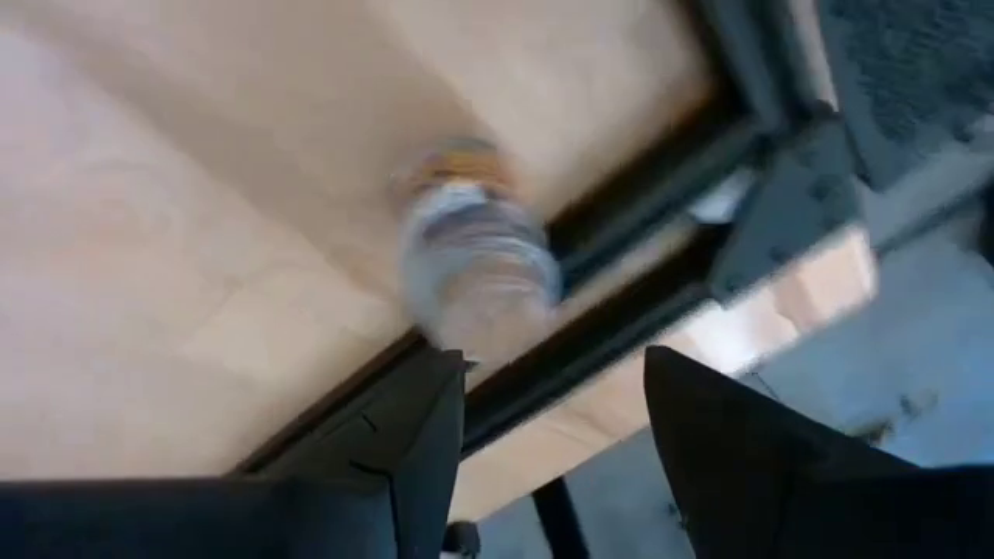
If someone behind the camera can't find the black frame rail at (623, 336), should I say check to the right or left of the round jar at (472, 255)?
Right.

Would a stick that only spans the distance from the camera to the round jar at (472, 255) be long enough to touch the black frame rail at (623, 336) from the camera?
No.

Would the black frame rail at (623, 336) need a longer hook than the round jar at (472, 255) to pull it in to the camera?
Yes.

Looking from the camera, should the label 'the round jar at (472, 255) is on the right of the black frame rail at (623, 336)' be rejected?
Yes.

